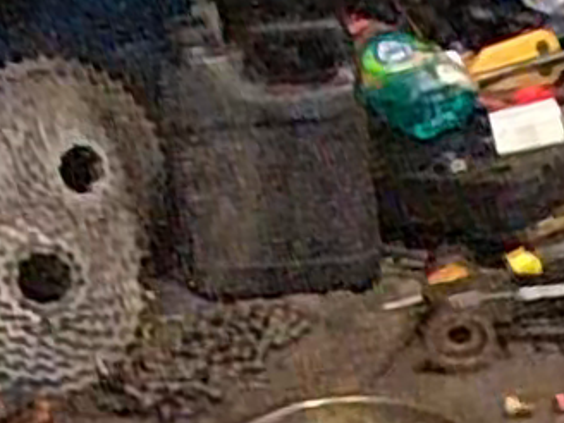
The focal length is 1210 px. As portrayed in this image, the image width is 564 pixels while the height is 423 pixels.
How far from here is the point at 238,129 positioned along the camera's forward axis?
791 millimetres

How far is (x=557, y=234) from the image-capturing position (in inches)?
32.23

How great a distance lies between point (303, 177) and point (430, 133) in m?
0.15

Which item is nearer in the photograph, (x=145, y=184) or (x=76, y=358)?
(x=76, y=358)

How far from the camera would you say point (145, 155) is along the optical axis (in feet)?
2.76

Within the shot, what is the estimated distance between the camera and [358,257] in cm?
85.4

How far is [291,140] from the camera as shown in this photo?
0.80 metres

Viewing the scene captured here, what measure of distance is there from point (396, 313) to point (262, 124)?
0.15 meters

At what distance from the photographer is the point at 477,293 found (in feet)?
2.39

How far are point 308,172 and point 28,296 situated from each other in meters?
0.21

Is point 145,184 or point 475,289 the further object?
point 145,184

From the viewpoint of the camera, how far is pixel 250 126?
0.79m

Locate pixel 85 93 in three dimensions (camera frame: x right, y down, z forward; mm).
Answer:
(-133, -79, 820)

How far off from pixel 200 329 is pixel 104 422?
3.72 inches

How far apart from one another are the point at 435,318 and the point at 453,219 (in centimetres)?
15.4

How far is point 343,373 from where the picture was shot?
0.72 metres

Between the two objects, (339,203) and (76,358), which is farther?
(339,203)

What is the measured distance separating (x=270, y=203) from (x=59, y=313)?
0.17 m

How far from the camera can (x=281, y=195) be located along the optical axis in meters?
0.83

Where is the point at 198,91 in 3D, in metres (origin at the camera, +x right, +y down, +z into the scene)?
(-0.055, -0.079, 0.798)

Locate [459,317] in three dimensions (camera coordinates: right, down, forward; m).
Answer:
(0.106, 0.063, 0.717)
